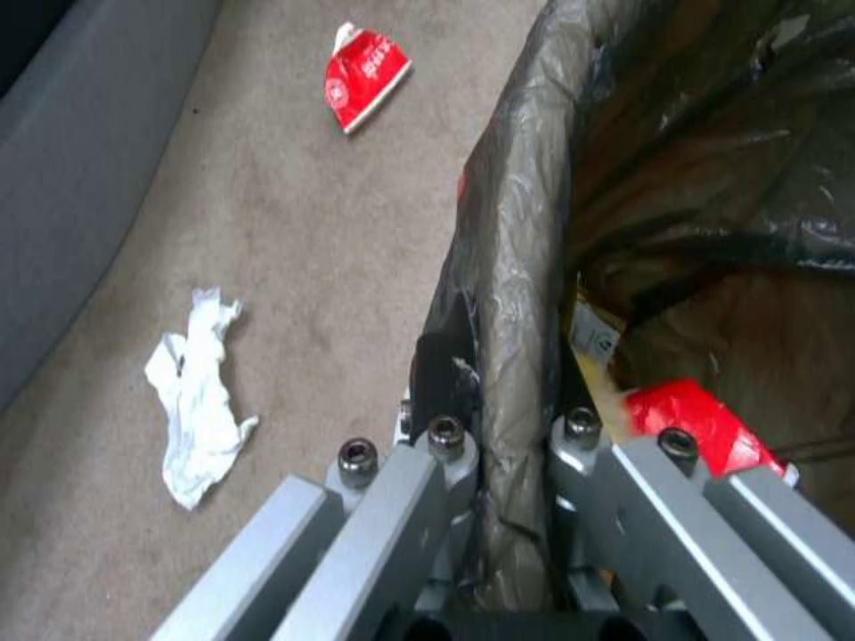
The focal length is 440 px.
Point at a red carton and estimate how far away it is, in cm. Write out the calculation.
Pixel: (364, 74)
Edge pixels: (327, 103), (387, 36)
Span in the image = sqrt((387 - 327)^2 + (103 - 36)^2) = 90 px
True span: about 15.4 cm
Distance from the camera = focal length * true span / span in the image = 440 * 15.4 / 90 = 75.3 cm
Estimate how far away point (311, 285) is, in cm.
60.0
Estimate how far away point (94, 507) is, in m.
0.50
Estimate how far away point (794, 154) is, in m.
0.21
